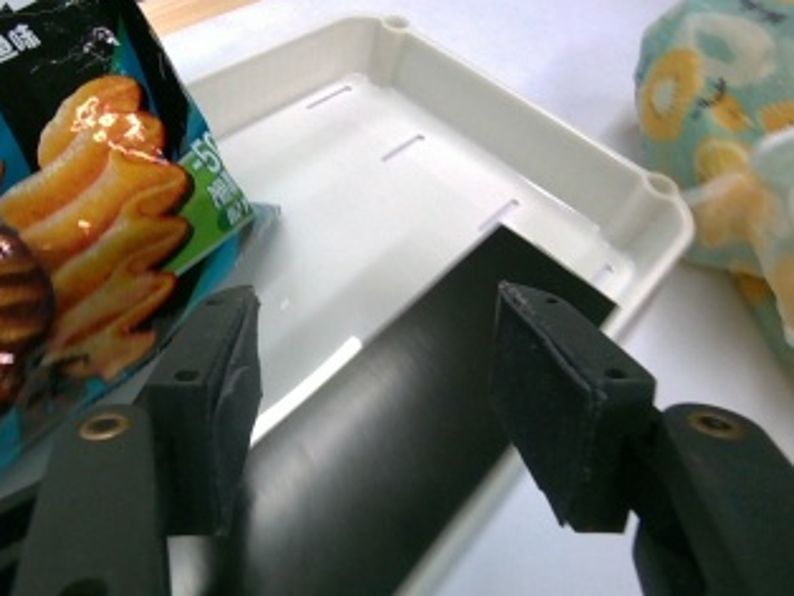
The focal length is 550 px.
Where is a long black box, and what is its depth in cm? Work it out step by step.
Pixel: (395, 420)
Edge pixels: (327, 382), (470, 494)
Span in the image = sqrt((470 - 327)^2 + (494 - 382)^2) = 182 px
Real span ≈ 4.6 cm
Distance = focal length * real span / span in the image = 550 * 4.6 / 182 = 13.9 cm
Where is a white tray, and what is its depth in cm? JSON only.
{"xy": [383, 155], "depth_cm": 29.1}
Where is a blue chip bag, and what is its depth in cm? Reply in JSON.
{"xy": [3, 203], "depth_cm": 13.4}
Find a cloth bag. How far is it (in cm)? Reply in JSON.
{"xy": [775, 155], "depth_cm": 20.1}
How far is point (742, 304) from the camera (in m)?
0.264
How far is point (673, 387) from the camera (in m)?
0.232
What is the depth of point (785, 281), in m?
0.202
